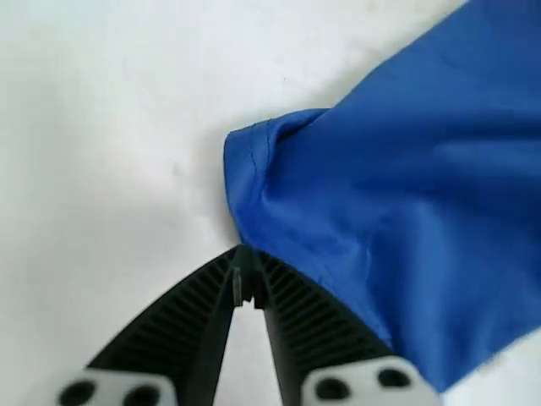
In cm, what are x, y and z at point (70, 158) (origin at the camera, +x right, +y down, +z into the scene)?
(-10.9, -2.4, 21.0)

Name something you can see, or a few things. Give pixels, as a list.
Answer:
- blue shirt (405, 194)

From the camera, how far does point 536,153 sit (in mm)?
161

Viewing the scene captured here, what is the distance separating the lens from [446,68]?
6.49 inches

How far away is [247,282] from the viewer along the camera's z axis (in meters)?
0.121

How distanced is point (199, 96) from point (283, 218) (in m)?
0.074

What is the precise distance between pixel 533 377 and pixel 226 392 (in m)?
0.156

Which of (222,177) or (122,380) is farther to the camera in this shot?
(222,177)

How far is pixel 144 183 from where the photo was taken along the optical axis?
20.3 cm

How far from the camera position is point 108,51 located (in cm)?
19.6

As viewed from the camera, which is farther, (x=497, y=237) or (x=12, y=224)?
(x=12, y=224)

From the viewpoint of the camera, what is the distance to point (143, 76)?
0.636 ft

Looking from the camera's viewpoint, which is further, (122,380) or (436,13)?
(436,13)

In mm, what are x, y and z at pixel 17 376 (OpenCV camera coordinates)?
(-163, 112, 244)

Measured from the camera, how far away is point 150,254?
210 millimetres

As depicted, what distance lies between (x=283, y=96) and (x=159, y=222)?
9.3cm

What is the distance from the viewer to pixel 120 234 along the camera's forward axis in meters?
0.211

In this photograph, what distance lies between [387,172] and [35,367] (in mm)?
242
